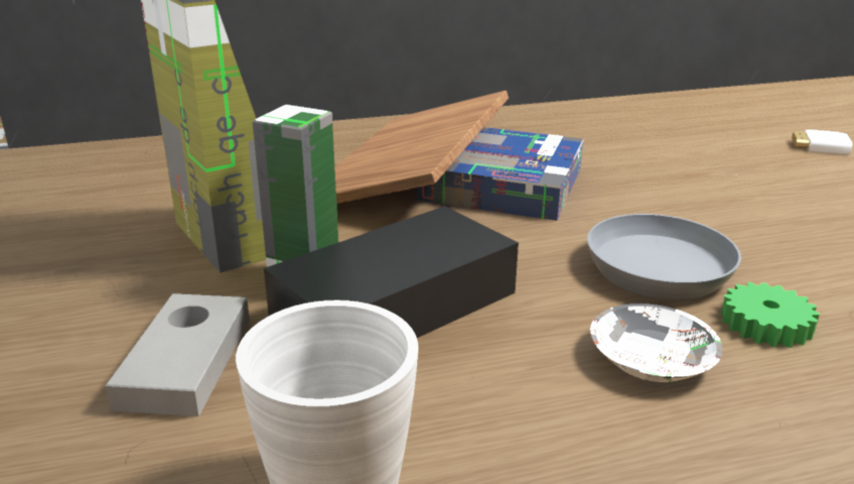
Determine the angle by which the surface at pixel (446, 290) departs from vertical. 0°.
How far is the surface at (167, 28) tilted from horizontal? 90°.
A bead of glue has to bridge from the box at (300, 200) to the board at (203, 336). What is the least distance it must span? 1.1 inches.
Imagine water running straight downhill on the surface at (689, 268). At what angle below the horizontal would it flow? 0°.
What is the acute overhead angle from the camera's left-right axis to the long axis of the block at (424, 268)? 40°.
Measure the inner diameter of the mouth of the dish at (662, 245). 2.9 inches.
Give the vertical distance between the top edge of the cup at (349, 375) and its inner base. 2.0 inches.
